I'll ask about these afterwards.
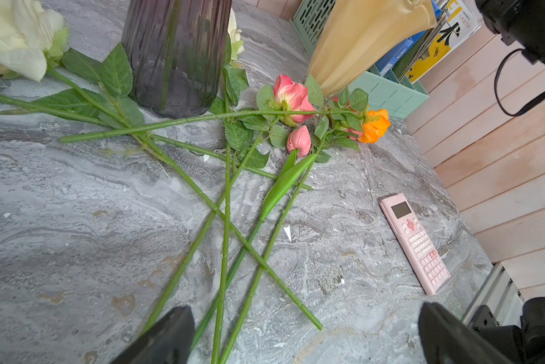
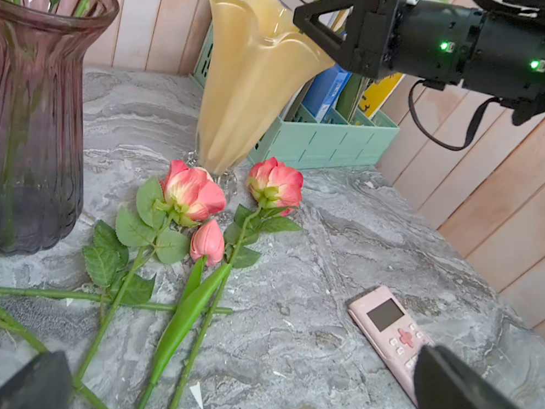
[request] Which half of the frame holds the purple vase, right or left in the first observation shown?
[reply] left
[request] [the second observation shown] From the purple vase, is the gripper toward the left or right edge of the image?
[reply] right
